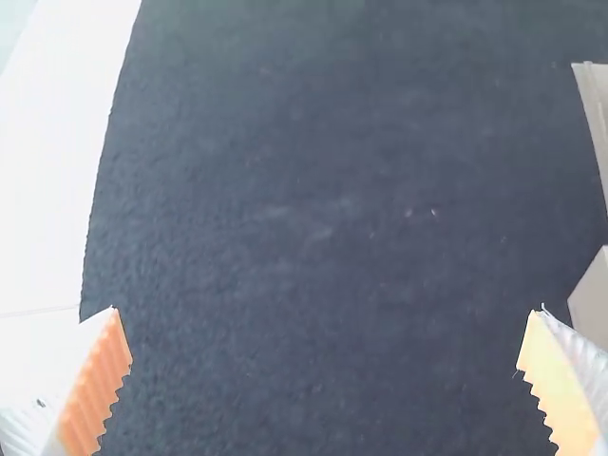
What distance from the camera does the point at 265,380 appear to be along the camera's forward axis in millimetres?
362

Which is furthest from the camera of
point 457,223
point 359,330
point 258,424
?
point 457,223

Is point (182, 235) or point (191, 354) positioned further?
point (182, 235)

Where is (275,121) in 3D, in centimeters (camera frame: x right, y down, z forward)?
(-5.0, -11.1, 48.7)

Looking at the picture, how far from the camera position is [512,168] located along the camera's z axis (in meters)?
0.433

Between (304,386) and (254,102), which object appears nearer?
(304,386)

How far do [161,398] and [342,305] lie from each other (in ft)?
0.510

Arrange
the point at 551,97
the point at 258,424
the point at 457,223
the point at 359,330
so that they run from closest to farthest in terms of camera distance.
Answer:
the point at 258,424 → the point at 359,330 → the point at 457,223 → the point at 551,97

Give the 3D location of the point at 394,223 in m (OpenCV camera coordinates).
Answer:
(0.053, -0.011, 0.416)

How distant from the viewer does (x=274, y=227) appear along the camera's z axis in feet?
1.399

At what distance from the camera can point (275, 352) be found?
0.372 m

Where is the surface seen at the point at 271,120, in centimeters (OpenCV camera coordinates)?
(-5.4, -11.2, 48.8)

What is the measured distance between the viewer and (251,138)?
0.479 m

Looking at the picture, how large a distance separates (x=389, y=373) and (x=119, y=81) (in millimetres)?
455

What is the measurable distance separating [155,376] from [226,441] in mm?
77

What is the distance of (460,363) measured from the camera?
13.89 inches

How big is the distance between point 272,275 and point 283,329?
46mm

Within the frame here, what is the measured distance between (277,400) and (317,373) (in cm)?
3.4

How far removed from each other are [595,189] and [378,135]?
20.7 centimetres

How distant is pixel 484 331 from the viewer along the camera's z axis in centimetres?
36.2

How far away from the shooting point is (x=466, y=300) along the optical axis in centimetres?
37.6

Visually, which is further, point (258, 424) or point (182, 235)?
point (182, 235)

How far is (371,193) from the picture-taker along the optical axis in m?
0.433
